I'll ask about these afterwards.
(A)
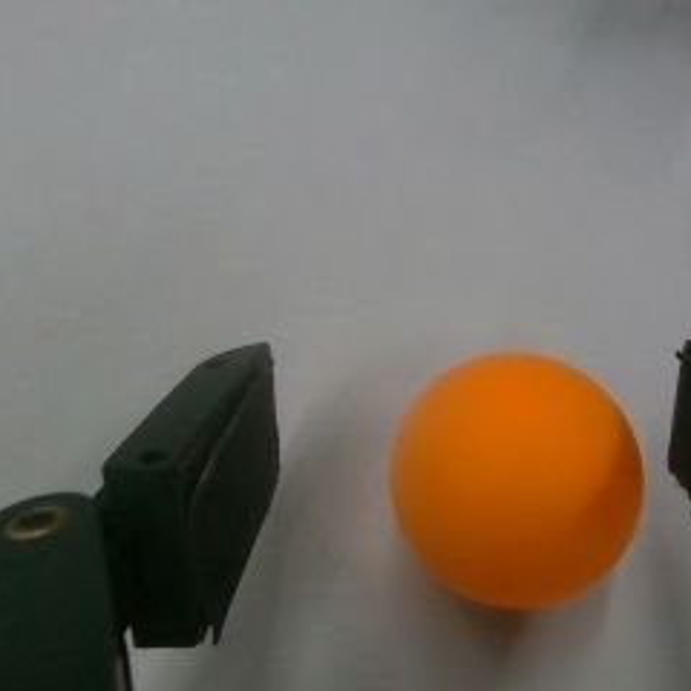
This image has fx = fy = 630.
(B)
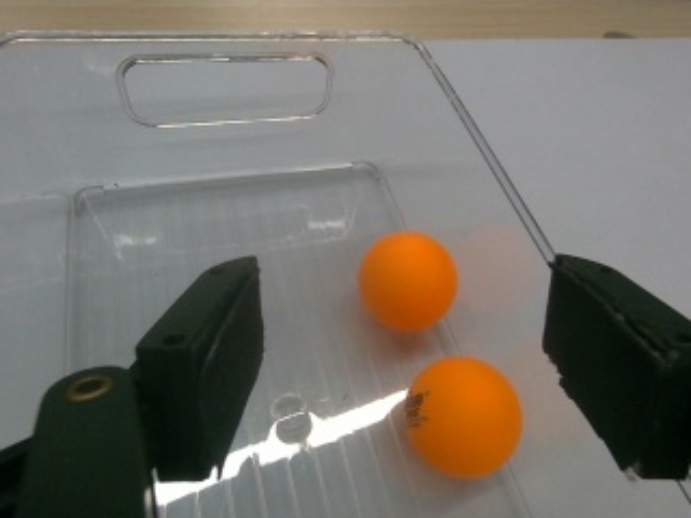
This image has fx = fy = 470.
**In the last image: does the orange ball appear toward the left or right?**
right

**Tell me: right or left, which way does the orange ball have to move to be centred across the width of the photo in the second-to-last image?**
left

